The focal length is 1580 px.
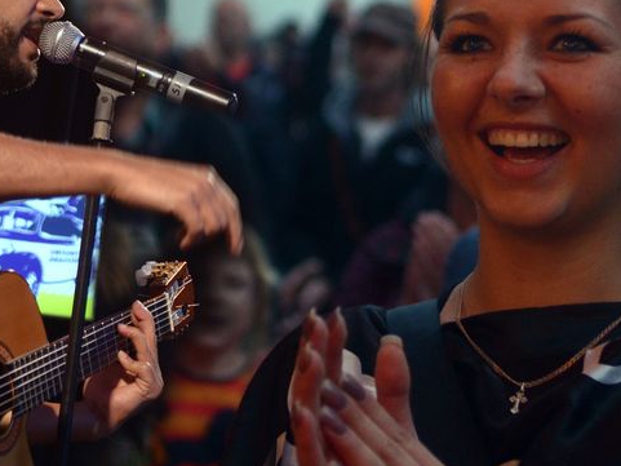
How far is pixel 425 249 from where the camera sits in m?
5.05

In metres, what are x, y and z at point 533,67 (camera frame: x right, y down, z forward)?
(0.33, -0.24, 2.31)

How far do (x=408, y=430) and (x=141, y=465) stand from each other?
201 cm

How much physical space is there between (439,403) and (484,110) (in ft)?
1.44

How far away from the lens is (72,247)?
11.3 feet

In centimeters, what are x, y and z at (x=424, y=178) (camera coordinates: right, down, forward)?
(46, -22, 641)

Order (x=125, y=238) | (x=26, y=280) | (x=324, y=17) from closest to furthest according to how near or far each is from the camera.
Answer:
(x=26, y=280), (x=125, y=238), (x=324, y=17)

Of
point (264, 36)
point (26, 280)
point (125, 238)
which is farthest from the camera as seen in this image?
point (264, 36)

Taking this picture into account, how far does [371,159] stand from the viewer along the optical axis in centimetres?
692

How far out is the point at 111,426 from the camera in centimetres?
303

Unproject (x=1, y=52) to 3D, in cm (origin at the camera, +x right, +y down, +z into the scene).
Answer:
(-53, -31, 272)

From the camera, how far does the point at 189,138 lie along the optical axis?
6.02 m

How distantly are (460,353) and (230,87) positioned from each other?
6752 mm

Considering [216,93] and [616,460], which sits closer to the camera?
[616,460]

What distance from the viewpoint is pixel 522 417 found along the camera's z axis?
2.32m

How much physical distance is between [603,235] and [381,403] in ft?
1.69

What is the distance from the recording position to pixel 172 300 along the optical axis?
3062 mm

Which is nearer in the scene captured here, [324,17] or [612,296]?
[612,296]

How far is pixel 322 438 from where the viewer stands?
2039 mm

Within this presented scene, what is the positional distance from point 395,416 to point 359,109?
17.4 feet

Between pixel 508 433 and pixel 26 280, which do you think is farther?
pixel 26 280

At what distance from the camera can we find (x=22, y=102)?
3.74 metres

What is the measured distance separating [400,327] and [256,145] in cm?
567
